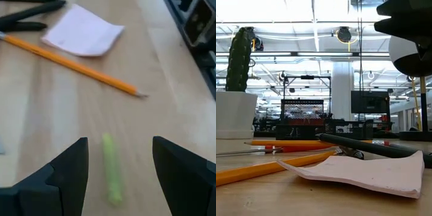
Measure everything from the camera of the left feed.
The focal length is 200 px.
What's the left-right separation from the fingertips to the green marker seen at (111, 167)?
Left 2 mm
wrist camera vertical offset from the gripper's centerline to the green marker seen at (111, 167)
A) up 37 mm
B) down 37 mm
B
